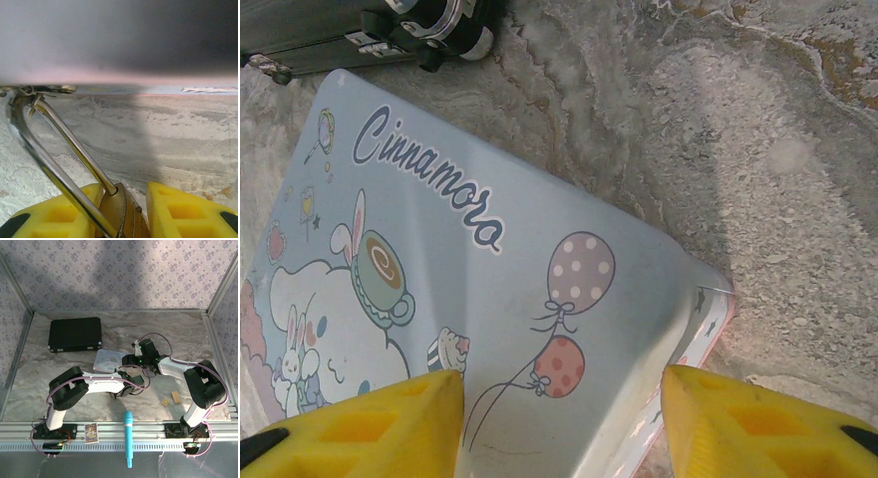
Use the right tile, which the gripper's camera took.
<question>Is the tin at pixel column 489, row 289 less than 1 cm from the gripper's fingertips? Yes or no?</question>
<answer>No.</answer>
